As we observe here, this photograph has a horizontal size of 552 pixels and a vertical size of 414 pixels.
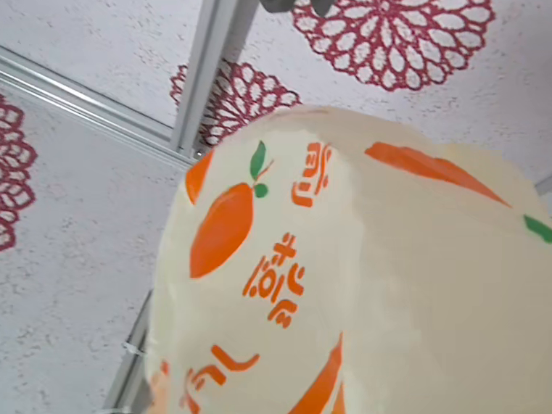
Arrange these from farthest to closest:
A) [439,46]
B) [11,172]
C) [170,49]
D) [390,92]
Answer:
[11,172], [170,49], [390,92], [439,46]

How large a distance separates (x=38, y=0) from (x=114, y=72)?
0.344ft

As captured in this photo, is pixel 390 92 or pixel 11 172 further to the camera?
pixel 11 172

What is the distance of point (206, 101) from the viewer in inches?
25.03

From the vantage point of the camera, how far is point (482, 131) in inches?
21.97

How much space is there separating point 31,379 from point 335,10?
21.12 inches

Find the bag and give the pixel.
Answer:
(442, 310)

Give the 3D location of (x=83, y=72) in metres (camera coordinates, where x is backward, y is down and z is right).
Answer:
(-0.737, -0.165, -0.244)

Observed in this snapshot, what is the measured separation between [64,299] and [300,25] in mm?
441

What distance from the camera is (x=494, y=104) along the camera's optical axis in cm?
52.0

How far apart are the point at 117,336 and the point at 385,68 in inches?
18.54

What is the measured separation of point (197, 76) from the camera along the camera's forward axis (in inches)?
23.55

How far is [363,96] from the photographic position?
58.7 centimetres

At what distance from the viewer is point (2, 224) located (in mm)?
702

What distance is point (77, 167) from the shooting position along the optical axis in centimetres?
75.5

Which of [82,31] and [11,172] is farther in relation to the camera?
[11,172]

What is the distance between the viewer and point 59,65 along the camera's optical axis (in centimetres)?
73.9

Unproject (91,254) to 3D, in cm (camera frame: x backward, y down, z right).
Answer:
(-71.9, 6.3, -23.6)
